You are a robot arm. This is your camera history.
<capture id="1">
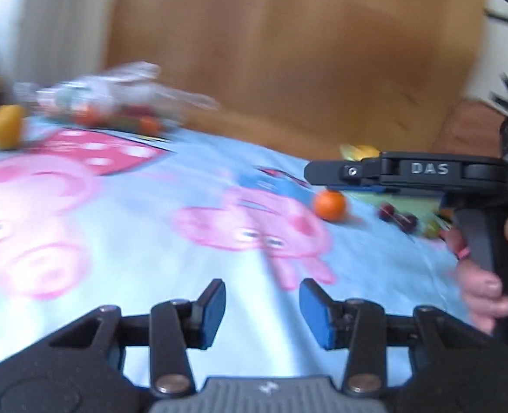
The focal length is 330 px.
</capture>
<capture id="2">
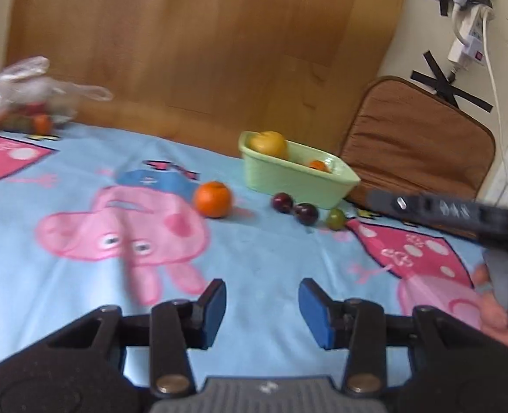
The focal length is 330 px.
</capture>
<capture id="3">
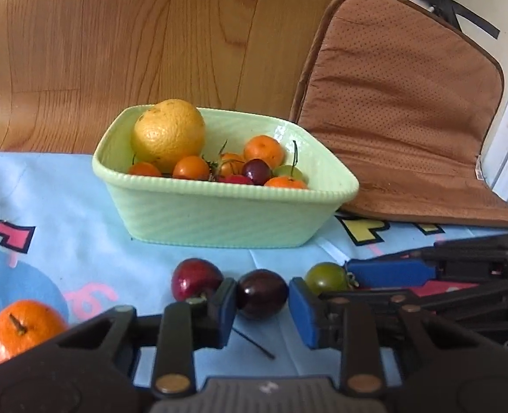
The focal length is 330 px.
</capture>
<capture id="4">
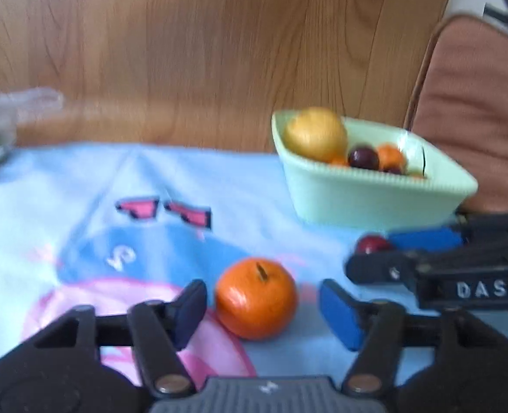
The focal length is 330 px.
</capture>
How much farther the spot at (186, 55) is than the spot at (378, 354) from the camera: 10.9 in.
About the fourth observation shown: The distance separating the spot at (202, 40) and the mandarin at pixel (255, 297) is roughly 12.0 in.
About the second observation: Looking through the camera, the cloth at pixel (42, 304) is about 7.1 in away.
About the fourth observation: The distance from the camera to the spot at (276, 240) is 8.9 in.
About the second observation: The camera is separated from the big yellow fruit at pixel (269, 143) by 19.8 in.
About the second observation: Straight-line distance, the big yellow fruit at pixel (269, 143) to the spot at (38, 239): 14.3 in.
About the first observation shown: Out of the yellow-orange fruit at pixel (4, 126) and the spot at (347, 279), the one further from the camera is the yellow-orange fruit at pixel (4, 126).
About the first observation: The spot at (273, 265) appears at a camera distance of 10.8 in.
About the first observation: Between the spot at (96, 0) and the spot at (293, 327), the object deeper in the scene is the spot at (96, 0).
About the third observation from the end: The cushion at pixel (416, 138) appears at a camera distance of 22.9 in.
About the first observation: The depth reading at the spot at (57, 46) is 24.1 in.
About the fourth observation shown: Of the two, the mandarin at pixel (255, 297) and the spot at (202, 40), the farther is the spot at (202, 40).
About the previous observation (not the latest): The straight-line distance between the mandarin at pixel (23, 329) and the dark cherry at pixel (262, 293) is 4.2 in.
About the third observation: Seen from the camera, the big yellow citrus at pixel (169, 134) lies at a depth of 9.7 in.
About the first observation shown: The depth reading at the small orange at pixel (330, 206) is 14.4 in.
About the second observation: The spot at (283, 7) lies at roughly 18.6 in from the camera.
